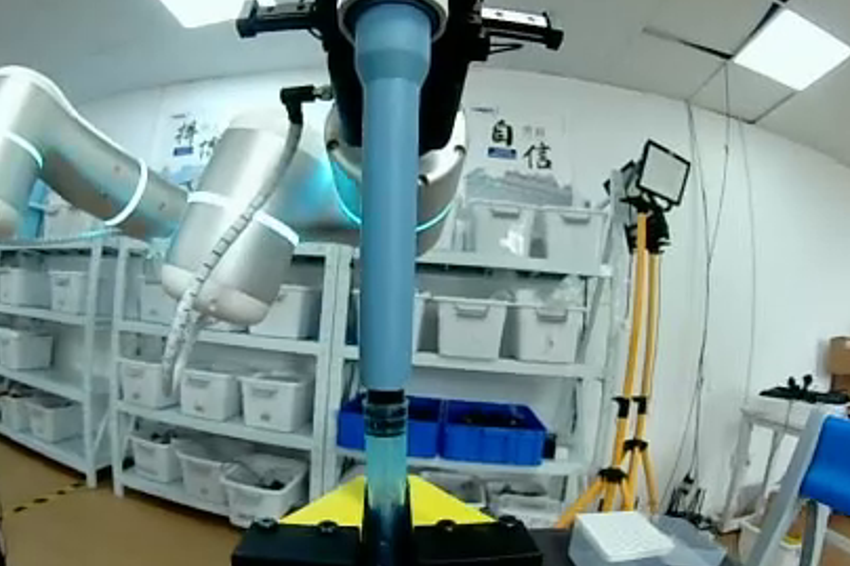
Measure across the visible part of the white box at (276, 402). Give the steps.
True span ≈ 25.7 cm
Opposite edges: (276, 373), (276, 430)
Span in the image = 430 - 373 = 57 px
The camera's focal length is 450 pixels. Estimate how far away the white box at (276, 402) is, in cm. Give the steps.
Distance = focal length · true span / span in the image = 450 · 25.7 / 57 = 202.9 cm
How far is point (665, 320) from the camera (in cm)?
216.1
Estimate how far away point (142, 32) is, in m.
1.946
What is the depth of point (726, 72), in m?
1.703
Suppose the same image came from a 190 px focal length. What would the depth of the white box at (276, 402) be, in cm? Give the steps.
Distance = focal length · true span / span in the image = 190 · 25.7 / 57 = 85.7 cm
